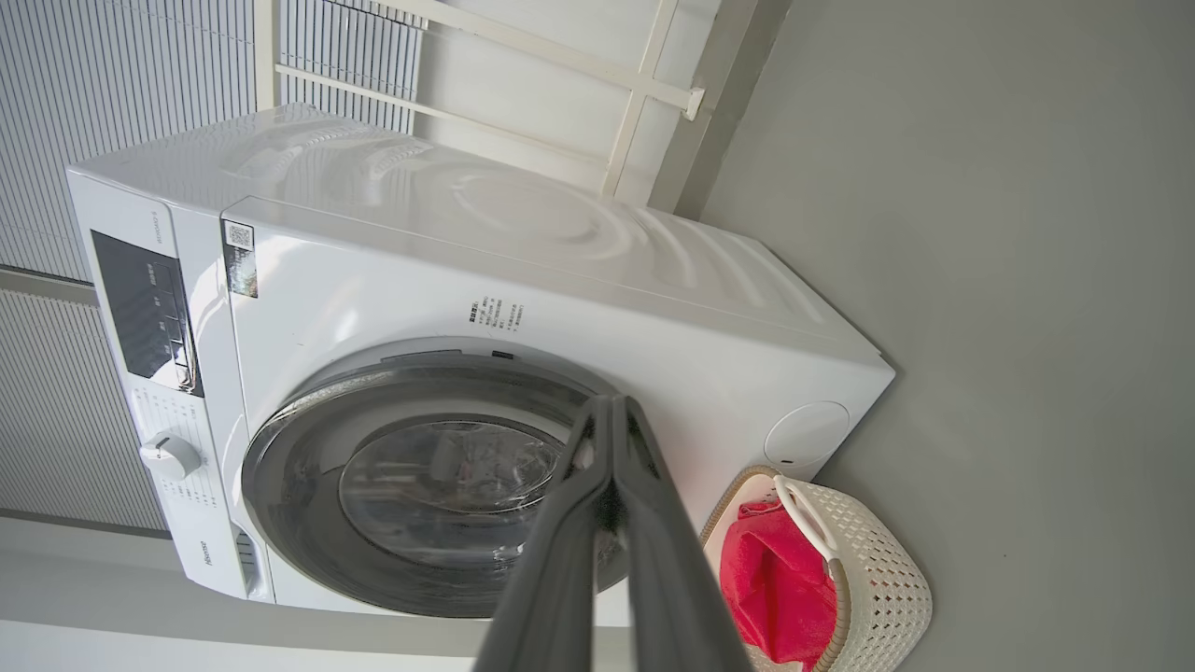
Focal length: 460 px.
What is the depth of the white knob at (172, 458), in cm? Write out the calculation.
True size ≈ 5.1 cm
Endpoints: (154, 436), (186, 475)
Size in pixels = √((186 − 154)² + (475 − 436)²) = 50 px
Depth = focal length × true size ÷ size in pixels = 460 × 5.1 ÷ 50 = 46.9 cm
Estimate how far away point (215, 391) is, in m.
0.44
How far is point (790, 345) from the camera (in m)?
0.48
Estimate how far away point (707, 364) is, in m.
0.48
